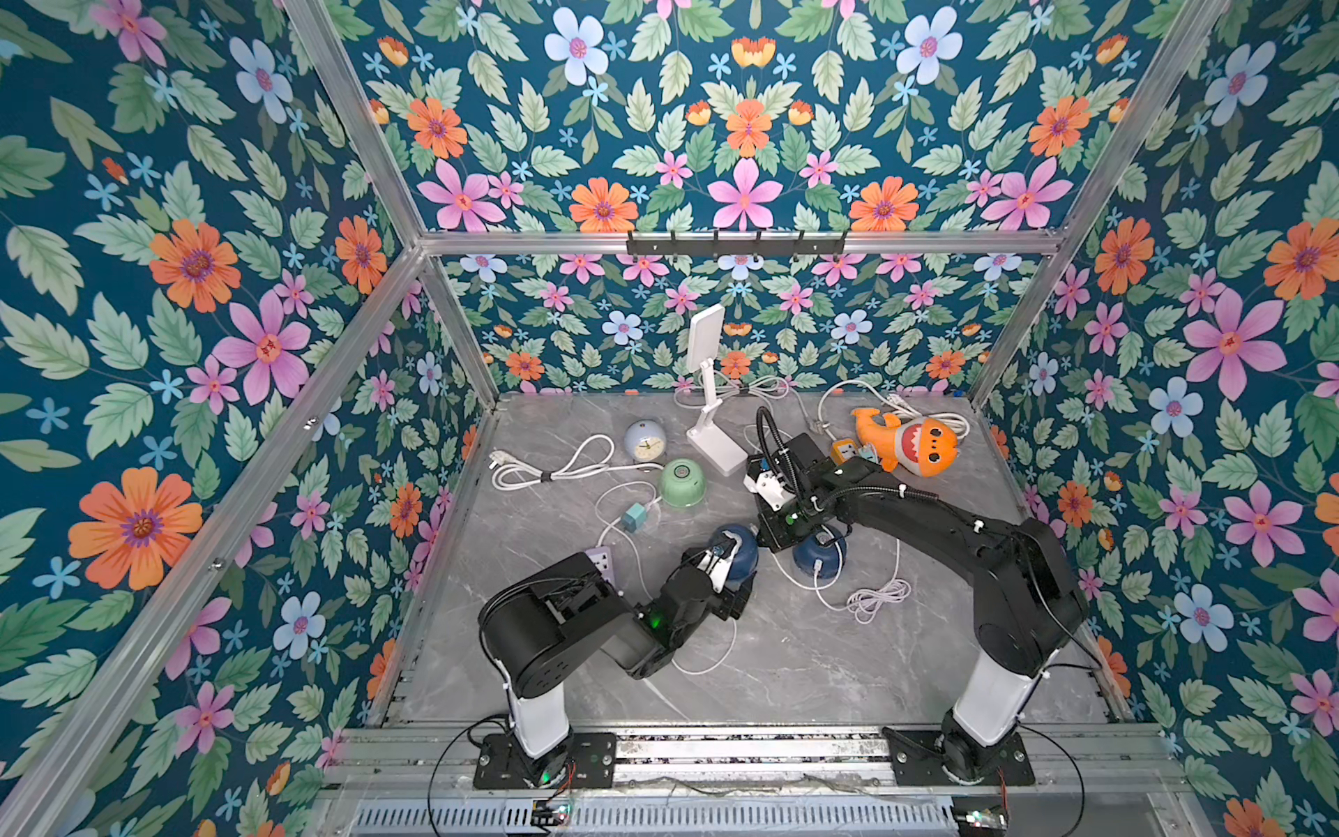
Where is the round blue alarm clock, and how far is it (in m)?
(645, 440), 1.042 m
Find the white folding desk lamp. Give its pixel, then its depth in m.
(705, 330), 0.867 m
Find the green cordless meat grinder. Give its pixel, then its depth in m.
(683, 481), 0.945 m
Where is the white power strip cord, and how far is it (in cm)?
(898, 404), 117.9 cm
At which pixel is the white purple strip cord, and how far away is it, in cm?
(593, 455), 111.6 cm
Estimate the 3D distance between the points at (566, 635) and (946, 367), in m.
1.070
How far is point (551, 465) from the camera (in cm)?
110.0
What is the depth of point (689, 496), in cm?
94.7
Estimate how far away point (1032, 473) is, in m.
1.087
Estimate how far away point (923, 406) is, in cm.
121.0
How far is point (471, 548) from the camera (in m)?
0.972
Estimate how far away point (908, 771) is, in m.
0.738
